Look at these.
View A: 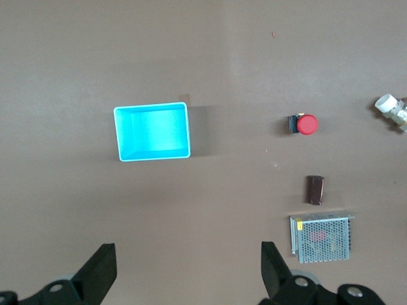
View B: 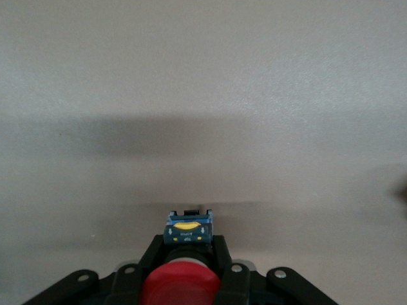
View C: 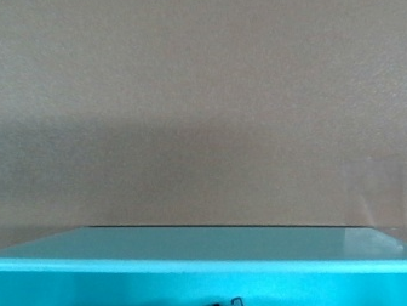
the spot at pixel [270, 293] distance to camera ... 7.6in
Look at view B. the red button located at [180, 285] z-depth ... 4.5in
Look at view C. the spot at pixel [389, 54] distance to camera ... 7.2in
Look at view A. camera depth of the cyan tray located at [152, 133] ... 21.9in
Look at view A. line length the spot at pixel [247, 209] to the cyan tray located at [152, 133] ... 11.1in
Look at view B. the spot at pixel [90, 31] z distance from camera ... 7.1in
